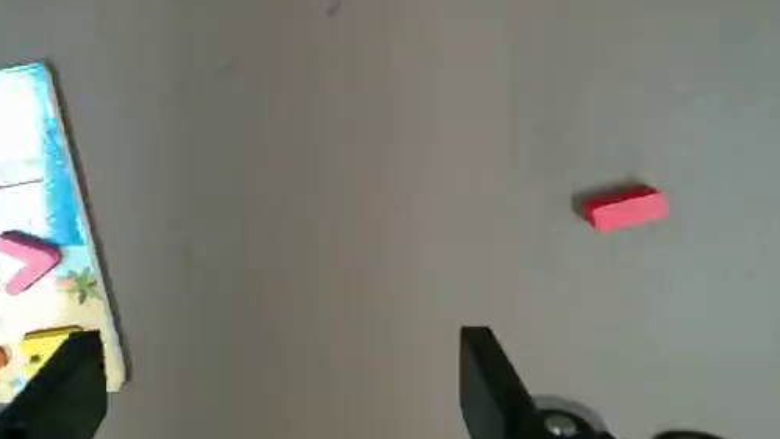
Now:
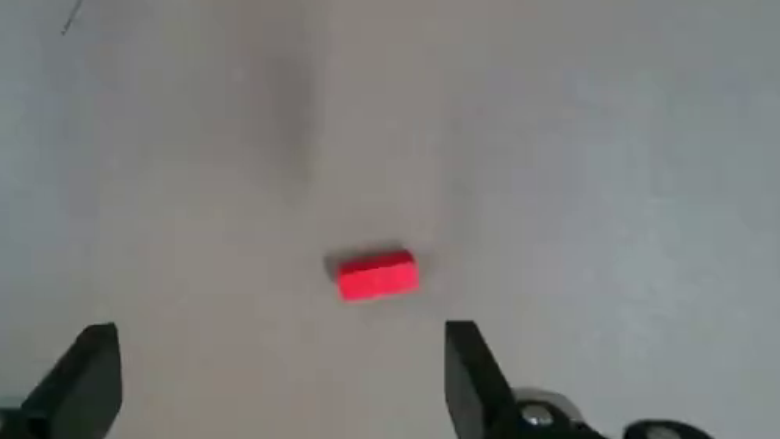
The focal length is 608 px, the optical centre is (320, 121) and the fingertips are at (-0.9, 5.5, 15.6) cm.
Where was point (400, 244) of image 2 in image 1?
[642, 182]
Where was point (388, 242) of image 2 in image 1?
[631, 181]
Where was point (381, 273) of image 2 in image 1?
[630, 205]
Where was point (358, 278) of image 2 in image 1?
[608, 211]
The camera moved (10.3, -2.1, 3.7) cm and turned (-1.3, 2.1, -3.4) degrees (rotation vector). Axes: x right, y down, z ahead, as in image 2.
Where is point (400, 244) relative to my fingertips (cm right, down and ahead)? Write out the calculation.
Same point in image 1: (642, 182)
Lens distortion: small
Corrected for the turn = (642, 182) rotated by (1.3, -2.1, 3.4) degrees = (610, 185)
Parallax in x = 610 - 400 = 210 px
Pixels from centre = 610 - 320 = 290 px
Depth = (focal length × move right - pixels from centre × move ahead) / parallax = (608 × 10.3 - 290 × 3.7) / 210 = (6262.4 - 1073) / 210 = 5189.4 / 210 = 24.7 cm
Right of the camera = (x - centre x) × depth / focal length = (400 - 320) × 24.7 / 608 = 3.2 cm
Down from the camera = (y - centre y) × depth / focal length = (244 - 121) × 24.7 / 608 = 5.0 cm
Offset = (right, down, depth) - fingertips = (3.2, 5.0, 24.7) - (-0.9, 5.5, 15.6) = (4.1, -0.5, 9.1) cm
Would closing now pinch that exact spot? no
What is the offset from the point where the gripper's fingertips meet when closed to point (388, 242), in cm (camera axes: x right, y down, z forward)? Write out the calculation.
Same point in image 1: (631, 181)
Lens distortion: small
Corrected for the turn = (631, 181) rotated by (1.3, -2.1, 3.4) degrees = (599, 183)
Parallax in x = 599 - 388 = 211 px
Pixels from centre = 599 - 320 = 279 px
Depth = (focal length × move right - pixels from centre × move ahead) / parallax = (608 × 10.3 - 279 × 3.7) / 211 = (6262.4 - 1032.3) / 211 = 5230.1 / 211 = 24.8 cm
Right of the camera = (x - centre x) × depth / focal length = (388 - 320) × 24.8 / 608 = 2.8 cm
Down from the camera = (y - centre y) × depth / focal length = (242 - 121) × 24.8 / 608 = 4.9 cm
Offset = (right, down, depth) - fingertips = (2.8, 4.9, 24.8) - (-0.9, 5.5, 15.6) = (3.7, -0.6, 9.2) cm
Would closing now pinch that exact spot? no
